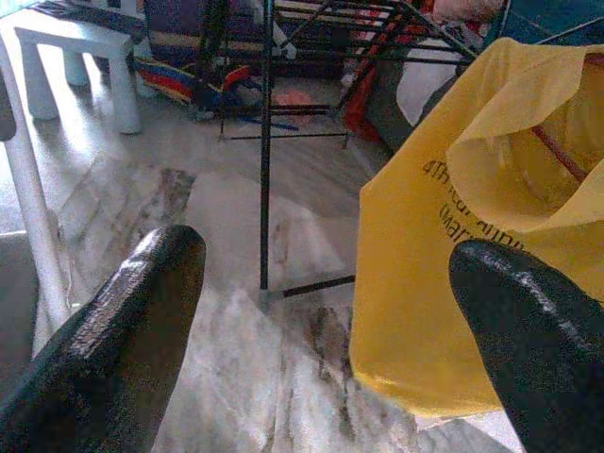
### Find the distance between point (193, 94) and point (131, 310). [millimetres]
about 1207 mm

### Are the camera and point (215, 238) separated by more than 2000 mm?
no

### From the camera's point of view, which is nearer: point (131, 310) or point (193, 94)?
point (131, 310)

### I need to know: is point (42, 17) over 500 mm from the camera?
yes

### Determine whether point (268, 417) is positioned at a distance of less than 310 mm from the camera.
no

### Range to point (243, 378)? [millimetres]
about 756 mm

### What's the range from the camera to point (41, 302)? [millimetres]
about 399 mm

